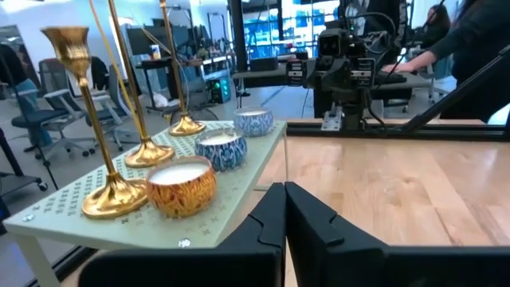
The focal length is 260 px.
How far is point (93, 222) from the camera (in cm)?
22.6
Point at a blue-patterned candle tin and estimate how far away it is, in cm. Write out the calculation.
Pixel: (220, 143)
Edges: (195, 149), (246, 149)
Size in pixels = 246 - 195 = 51 px
True size ≈ 5.7 cm
Depth = focal length · true size / size in pixels = 260 · 5.7 / 51 = 29.1 cm
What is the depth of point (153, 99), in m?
4.658
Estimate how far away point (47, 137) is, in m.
3.062
